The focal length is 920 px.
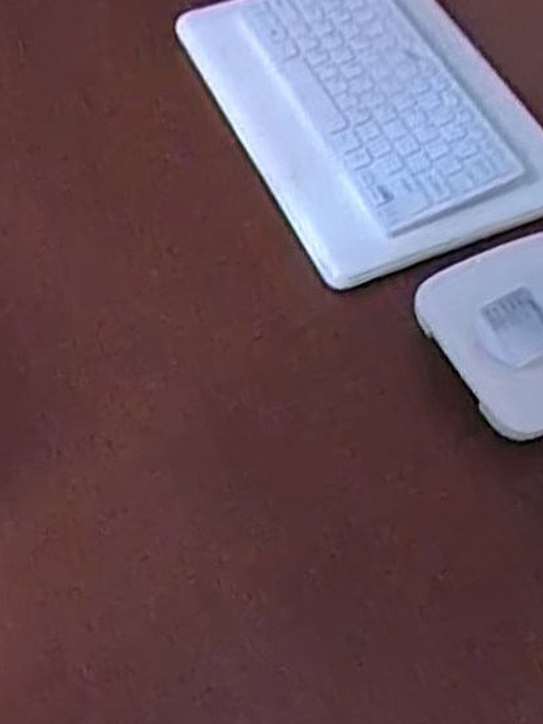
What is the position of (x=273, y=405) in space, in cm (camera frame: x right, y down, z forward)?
(0.2, 3.2, 69.1)

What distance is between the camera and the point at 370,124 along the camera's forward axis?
0.729 m

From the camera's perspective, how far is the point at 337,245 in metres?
0.685

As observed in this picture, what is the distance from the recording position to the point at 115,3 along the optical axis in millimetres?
758

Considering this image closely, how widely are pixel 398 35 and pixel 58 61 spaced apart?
0.281m

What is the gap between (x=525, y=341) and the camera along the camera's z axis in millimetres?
593

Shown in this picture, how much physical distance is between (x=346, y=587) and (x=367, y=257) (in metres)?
0.240

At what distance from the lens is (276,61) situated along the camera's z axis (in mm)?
765

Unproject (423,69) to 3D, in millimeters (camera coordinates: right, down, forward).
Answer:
(124, -237, 751)

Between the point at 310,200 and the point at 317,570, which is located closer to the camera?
the point at 317,570

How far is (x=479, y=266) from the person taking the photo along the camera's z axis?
63.3 cm

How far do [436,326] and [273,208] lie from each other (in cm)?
17.4

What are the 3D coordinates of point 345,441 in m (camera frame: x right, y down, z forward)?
(0.054, 0.058, 0.668)

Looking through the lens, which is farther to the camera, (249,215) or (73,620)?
(249,215)

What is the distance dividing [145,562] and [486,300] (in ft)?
0.948

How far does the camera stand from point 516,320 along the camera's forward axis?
0.598 m

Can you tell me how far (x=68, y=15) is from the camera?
71.4cm

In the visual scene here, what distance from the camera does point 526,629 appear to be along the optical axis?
57.7cm

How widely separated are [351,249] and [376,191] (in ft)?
0.176

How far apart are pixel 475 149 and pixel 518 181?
42 mm

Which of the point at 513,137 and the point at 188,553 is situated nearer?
the point at 188,553
